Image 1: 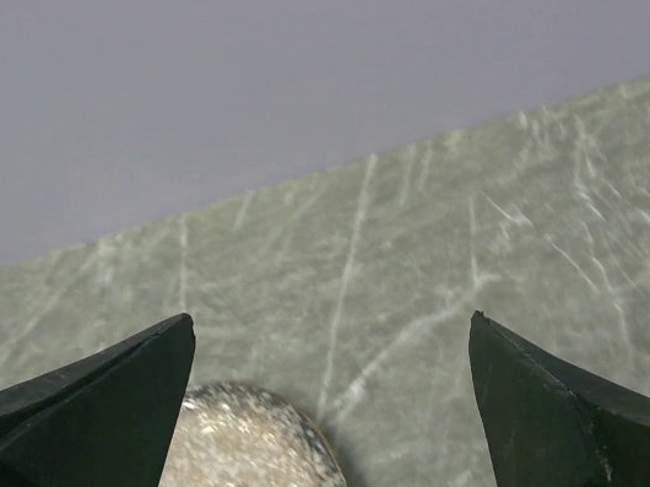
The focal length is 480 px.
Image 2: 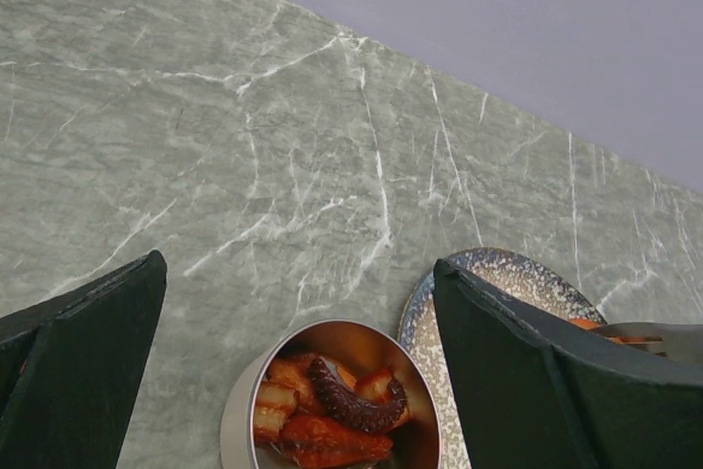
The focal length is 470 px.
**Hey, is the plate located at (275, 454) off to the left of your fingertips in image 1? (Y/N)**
Y

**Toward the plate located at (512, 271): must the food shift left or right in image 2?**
Right

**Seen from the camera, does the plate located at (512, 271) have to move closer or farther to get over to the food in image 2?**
Closer

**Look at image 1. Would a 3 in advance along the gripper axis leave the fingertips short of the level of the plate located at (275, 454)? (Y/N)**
N

